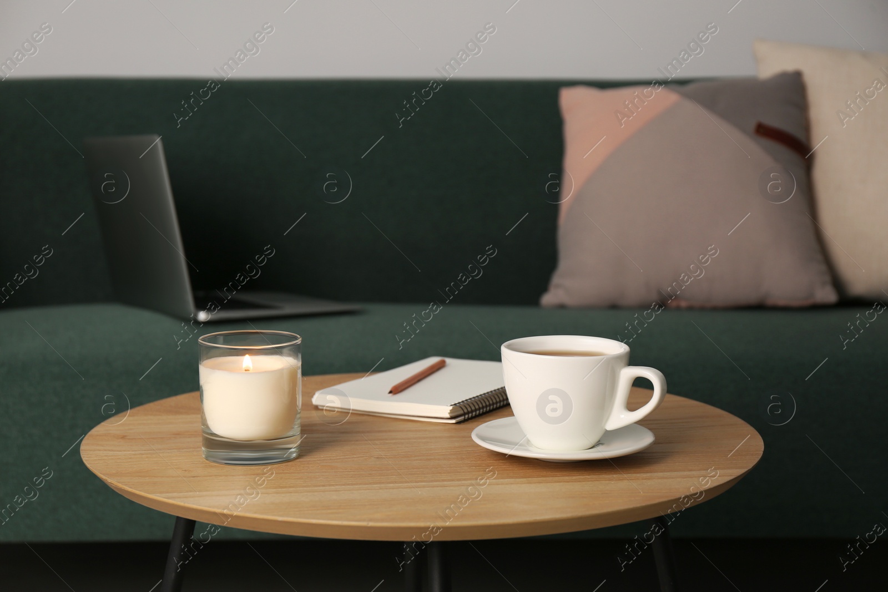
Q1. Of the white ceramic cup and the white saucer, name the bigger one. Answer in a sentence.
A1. The bigger one is the white saucer.

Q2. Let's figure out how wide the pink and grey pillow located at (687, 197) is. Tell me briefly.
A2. Probably around 15 inches.

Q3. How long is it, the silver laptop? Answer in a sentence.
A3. That's around 14 inches.

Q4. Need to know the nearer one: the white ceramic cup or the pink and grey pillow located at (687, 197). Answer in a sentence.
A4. I'd say the white ceramic cup.

